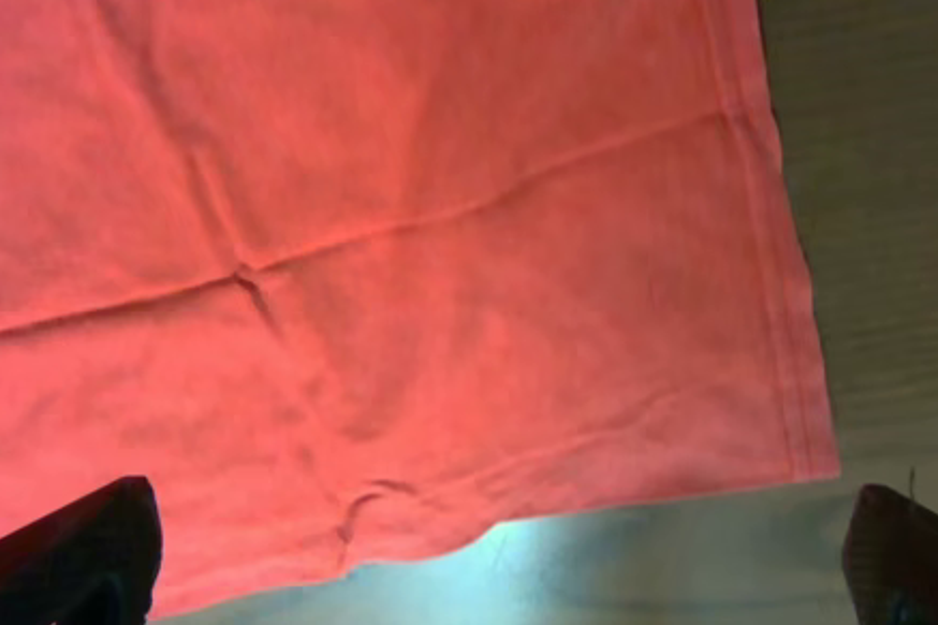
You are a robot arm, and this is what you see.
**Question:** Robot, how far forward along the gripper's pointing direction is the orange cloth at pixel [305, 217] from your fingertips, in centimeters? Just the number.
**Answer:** 12.3

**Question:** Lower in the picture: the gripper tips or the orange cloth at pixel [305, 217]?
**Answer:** The gripper tips.

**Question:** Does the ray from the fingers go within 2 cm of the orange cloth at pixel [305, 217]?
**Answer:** Nope.

